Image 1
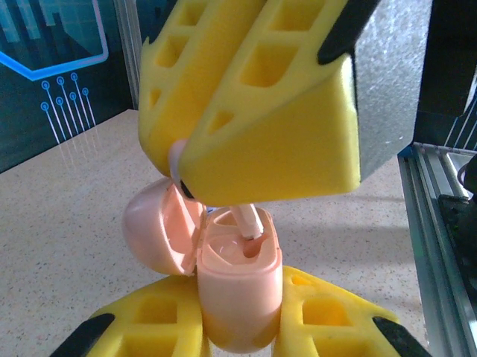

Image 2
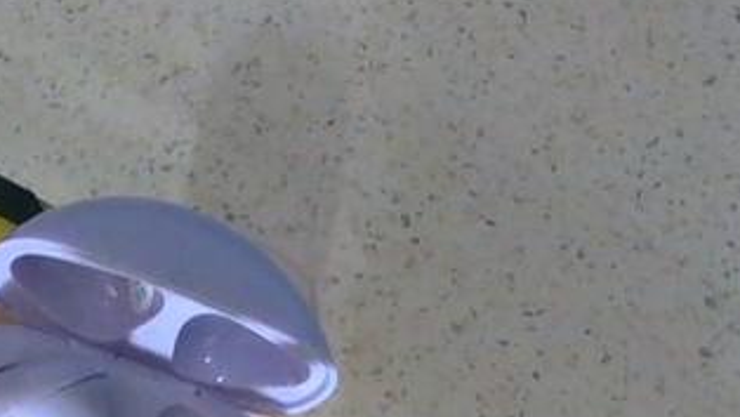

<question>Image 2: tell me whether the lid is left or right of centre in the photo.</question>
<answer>left</answer>
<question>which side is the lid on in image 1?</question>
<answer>left</answer>
